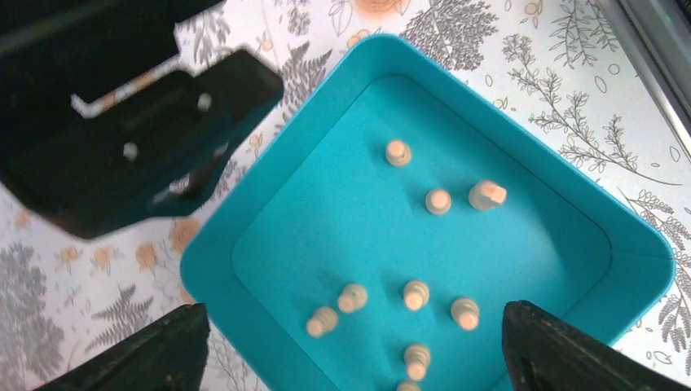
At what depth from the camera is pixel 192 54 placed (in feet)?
0.917

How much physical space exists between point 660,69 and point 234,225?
0.274 meters

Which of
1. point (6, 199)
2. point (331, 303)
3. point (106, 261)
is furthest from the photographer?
point (6, 199)

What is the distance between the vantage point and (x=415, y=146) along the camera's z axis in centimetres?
23.1

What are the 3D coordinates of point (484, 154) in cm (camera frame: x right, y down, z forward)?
(8.6, -2.5, 22.0)

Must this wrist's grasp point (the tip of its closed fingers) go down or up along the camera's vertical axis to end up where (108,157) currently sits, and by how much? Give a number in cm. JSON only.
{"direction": "up", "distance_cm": 4.3}

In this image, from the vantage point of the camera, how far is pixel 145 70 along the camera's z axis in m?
0.087

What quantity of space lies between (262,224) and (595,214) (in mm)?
206

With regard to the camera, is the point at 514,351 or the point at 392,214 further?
the point at 392,214

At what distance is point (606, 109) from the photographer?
0.208 m

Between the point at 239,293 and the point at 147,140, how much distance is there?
0.174 meters

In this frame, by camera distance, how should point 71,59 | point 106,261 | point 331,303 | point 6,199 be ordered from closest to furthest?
point 71,59 < point 331,303 < point 106,261 < point 6,199

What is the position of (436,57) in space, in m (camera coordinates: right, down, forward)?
(0.060, -0.091, 0.234)

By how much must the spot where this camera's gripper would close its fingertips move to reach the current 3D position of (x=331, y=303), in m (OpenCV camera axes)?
(-0.012, 0.038, 0.141)

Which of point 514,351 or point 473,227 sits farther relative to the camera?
point 473,227

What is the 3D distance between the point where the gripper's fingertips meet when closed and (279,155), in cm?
13.7

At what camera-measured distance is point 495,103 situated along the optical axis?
8.77 inches

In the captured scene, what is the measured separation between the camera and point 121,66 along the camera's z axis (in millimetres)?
80

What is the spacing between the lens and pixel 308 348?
238 millimetres

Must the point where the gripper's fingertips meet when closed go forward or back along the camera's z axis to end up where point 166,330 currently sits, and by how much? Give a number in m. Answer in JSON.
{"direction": "back", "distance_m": 0.018}

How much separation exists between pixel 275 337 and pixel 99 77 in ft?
0.626

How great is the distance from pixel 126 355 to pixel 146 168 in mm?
41

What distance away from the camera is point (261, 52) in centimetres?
26.5

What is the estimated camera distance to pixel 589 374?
0.198ft

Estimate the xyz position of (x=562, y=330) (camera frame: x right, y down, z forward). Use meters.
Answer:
(0.044, 0.028, 0.071)

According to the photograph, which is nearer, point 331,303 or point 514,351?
point 514,351

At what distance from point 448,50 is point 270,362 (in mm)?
223
